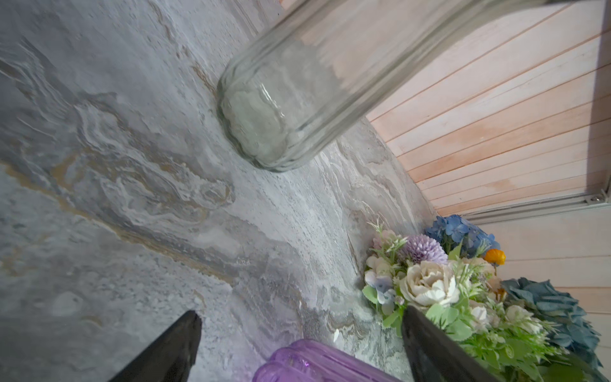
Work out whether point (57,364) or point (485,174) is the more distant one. point (485,174)
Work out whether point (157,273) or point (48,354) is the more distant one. point (157,273)
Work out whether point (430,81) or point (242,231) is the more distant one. point (430,81)
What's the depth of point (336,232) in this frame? 26.7 cm
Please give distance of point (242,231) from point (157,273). 6.2 cm
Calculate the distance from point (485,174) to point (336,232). 55.1 cm
